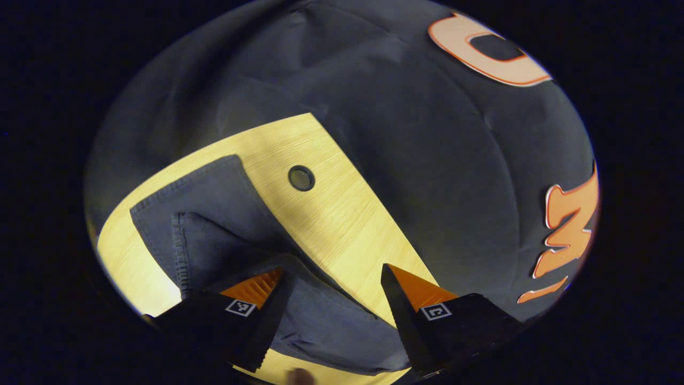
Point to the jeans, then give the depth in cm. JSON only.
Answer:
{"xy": [214, 235], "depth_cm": 19.5}

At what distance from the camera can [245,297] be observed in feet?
0.250

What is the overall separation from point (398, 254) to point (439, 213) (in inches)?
6.95

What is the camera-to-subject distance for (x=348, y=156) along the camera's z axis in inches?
22.22

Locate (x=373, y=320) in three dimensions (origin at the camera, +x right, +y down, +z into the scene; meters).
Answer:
(0.076, 0.336, 0.303)

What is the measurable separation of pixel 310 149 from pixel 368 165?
211mm

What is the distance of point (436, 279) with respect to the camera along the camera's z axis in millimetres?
537

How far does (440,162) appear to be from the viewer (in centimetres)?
35.0

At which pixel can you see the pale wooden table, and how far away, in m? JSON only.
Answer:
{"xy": [342, 224], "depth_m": 0.369}

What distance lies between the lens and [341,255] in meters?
0.335

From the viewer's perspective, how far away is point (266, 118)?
0.524 metres

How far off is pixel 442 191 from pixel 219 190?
478 millimetres

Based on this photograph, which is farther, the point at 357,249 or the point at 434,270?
the point at 434,270

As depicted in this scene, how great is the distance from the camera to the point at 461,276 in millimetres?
435

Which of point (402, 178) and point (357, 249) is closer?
point (357, 249)

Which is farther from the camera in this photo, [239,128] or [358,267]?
[239,128]

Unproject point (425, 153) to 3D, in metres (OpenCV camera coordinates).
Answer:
(0.205, -0.120, 0.368)

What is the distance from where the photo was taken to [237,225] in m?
0.231

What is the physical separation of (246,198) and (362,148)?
0.383 metres
